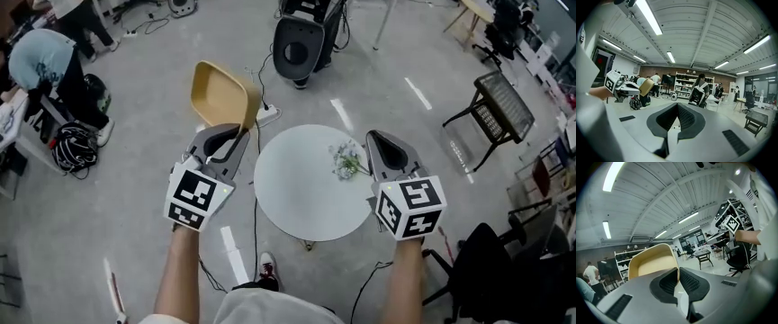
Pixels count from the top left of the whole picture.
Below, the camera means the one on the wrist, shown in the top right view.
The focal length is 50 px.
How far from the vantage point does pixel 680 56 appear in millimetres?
3185

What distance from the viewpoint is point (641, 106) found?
1.559 meters

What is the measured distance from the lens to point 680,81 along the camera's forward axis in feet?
12.848

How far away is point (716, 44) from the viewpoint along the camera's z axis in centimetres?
142.6

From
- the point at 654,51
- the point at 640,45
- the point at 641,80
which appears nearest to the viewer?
the point at 641,80

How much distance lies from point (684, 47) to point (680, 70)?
7.951 ft

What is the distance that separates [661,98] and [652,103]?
1048 millimetres

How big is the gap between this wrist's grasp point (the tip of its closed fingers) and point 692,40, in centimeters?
238.5

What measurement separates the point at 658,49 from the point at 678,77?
2.443m

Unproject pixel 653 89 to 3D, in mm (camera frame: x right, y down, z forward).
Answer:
(-1586, 665, 3072)

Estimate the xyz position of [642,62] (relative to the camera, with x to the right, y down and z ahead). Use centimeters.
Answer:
(-413.9, -204.8, 479.5)

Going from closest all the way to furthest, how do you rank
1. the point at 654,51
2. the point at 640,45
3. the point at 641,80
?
1. the point at 641,80
2. the point at 640,45
3. the point at 654,51

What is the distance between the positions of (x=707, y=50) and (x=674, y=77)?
10.321 ft

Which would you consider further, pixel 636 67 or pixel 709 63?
pixel 636 67

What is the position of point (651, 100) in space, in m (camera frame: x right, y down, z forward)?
(-1.534, 1.255, 2.619)

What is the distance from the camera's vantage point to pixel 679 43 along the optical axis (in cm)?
196.7

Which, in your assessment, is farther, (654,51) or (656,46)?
(654,51)

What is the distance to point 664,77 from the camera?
14.358 feet

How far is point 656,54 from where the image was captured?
3.174m

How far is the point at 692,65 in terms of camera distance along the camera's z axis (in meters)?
3.715

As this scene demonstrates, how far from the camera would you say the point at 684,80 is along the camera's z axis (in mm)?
3774

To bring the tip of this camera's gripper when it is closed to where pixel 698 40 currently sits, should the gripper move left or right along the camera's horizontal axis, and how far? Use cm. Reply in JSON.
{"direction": "right", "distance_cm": 87.3}

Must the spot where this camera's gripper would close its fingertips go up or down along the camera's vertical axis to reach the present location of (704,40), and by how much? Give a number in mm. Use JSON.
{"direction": "up", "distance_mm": 1637}

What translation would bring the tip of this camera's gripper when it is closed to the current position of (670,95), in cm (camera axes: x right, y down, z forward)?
(-51.0, 122.2, 366.2)

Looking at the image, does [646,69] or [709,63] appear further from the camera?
[646,69]

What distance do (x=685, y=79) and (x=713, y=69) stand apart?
287.5 centimetres

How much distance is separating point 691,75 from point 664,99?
9.447ft
